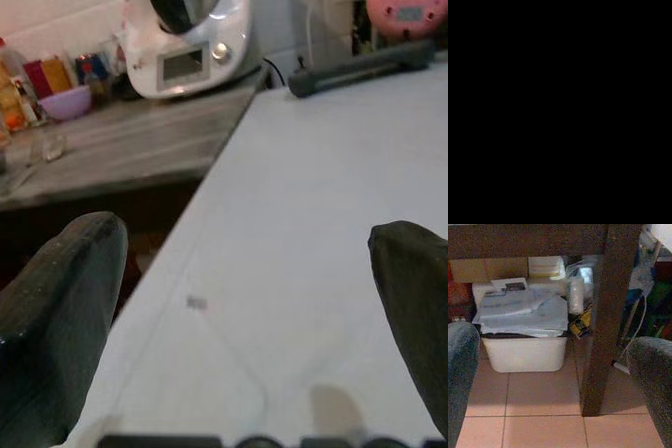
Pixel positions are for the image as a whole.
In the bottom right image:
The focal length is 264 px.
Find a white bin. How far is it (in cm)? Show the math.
Location: (525, 351)
Opposite edges: (487, 355), (564, 355)
Span in pixels = 564 − 487 = 77 px
Real span ≈ 29.2 cm
Depth = focal length × real span / span in pixels = 264 × 29.2 / 77 = 100.1 cm
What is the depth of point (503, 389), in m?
1.016
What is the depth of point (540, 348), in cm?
97.4
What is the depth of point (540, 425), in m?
0.903
